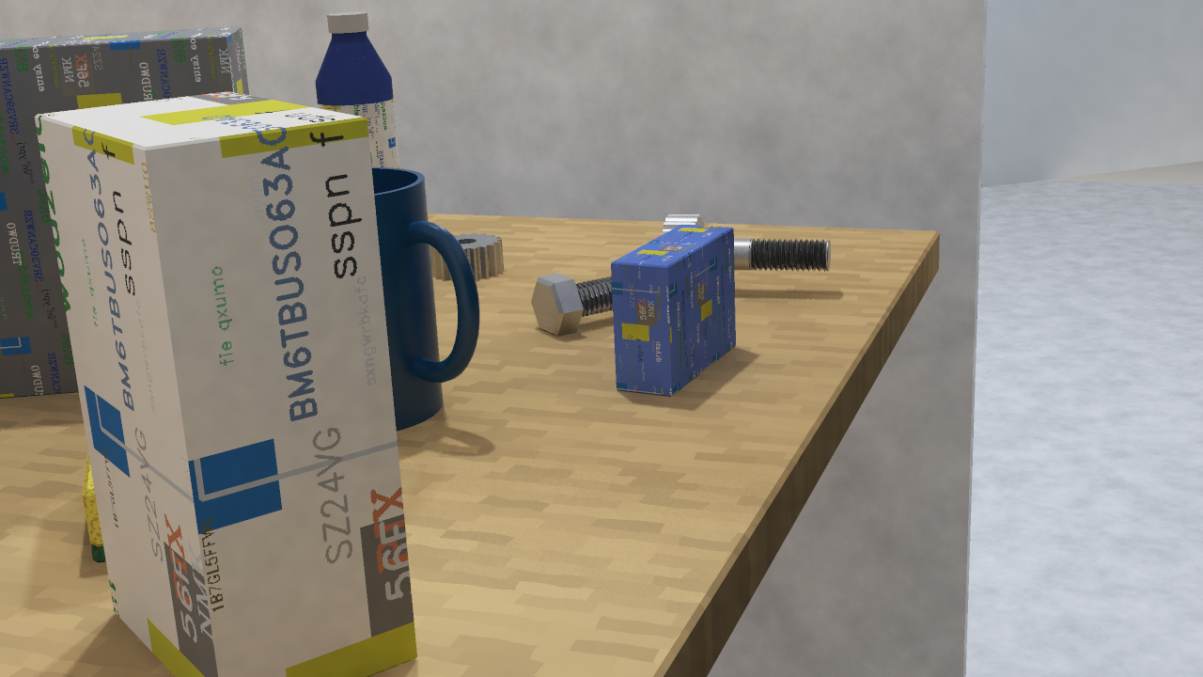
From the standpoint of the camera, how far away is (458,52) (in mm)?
1261

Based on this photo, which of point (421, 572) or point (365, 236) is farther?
point (421, 572)

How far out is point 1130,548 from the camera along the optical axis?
223.7 centimetres

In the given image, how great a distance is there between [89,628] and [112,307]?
0.431ft

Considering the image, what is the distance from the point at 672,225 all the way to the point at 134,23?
2.430 feet

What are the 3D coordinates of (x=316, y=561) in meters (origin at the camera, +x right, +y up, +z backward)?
(-0.087, -0.068, -0.437)

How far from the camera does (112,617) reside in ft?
1.66

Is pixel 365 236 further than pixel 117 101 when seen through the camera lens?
No

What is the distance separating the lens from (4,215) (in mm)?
719

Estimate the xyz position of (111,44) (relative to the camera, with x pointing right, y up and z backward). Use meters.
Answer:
(-0.239, 0.143, -0.702)

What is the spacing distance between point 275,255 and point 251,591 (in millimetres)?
101

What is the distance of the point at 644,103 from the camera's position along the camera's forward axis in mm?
1214

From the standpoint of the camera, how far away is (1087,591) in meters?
2.11

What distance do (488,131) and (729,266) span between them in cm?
56.5

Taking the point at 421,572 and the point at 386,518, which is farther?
the point at 421,572

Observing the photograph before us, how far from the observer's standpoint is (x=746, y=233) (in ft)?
3.38

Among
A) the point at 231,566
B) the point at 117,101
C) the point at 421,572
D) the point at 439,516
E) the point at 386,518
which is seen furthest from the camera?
the point at 117,101

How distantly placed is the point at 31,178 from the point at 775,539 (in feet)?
1.35

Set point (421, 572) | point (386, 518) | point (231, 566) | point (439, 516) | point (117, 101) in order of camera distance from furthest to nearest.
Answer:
point (117, 101)
point (439, 516)
point (421, 572)
point (386, 518)
point (231, 566)

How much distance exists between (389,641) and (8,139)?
388 mm

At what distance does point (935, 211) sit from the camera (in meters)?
1.15

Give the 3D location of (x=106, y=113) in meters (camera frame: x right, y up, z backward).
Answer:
(-0.155, 0.071, -0.451)

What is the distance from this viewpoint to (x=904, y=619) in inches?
49.93
